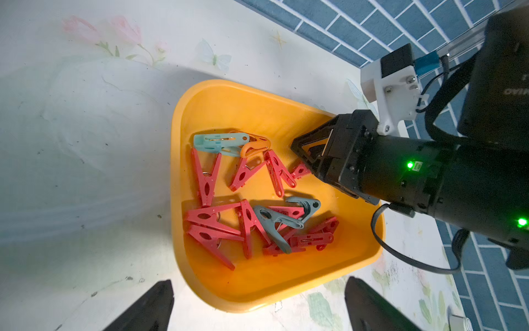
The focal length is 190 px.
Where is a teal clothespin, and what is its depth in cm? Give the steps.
Position in the image: (217, 143)
Edge pixels: (193, 144), (243, 144)
Apparent span = 243 − 193 = 50 px
True span ≈ 5.3 cm
Depth = focal length × true span / apparent span = 190 × 5.3 / 50 = 20.1 cm
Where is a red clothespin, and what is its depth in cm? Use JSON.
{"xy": [206, 181], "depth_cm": 18.2}
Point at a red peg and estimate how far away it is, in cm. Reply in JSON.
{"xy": [245, 173], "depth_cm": 21.0}
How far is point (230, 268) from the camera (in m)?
0.172
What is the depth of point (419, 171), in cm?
13.5
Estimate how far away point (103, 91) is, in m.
0.165
